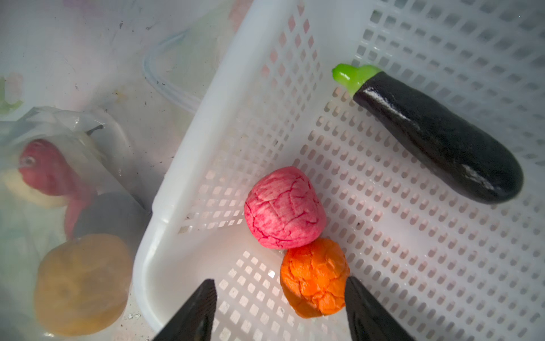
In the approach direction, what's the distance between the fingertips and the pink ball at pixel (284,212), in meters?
About 0.056 m along the axis.
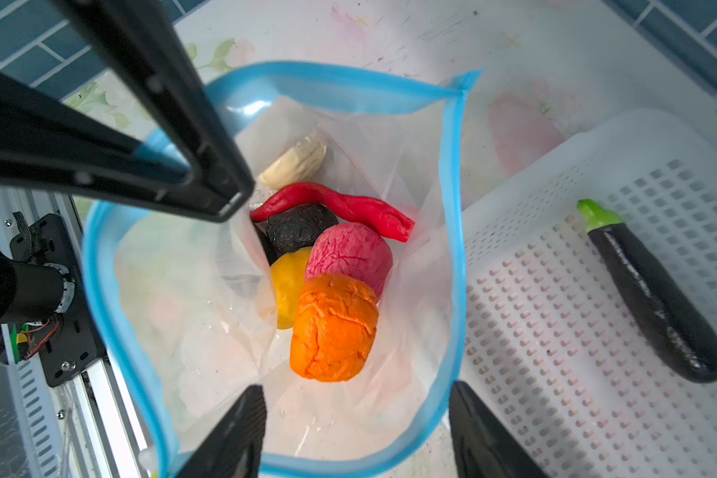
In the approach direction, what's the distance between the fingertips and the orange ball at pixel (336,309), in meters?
About 0.069 m along the axis.
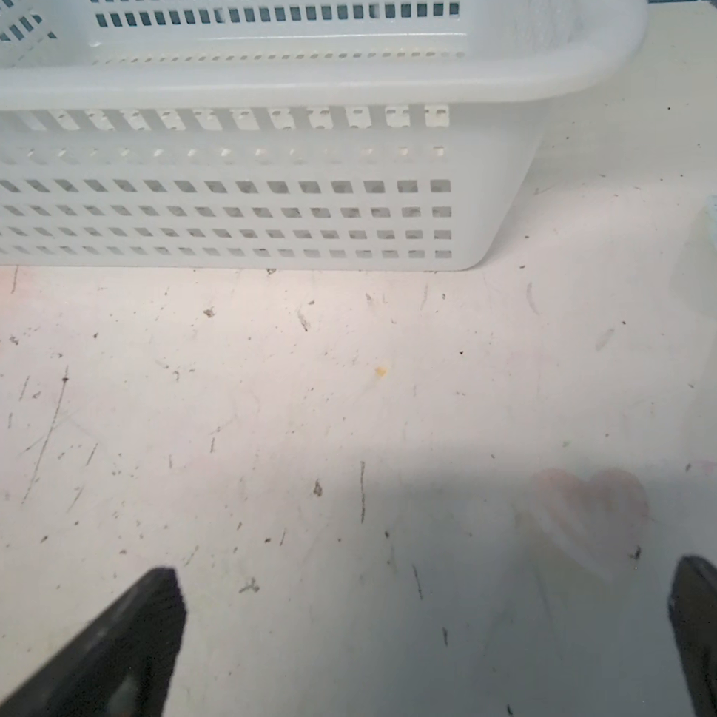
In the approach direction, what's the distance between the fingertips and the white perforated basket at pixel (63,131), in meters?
About 0.102 m along the axis.
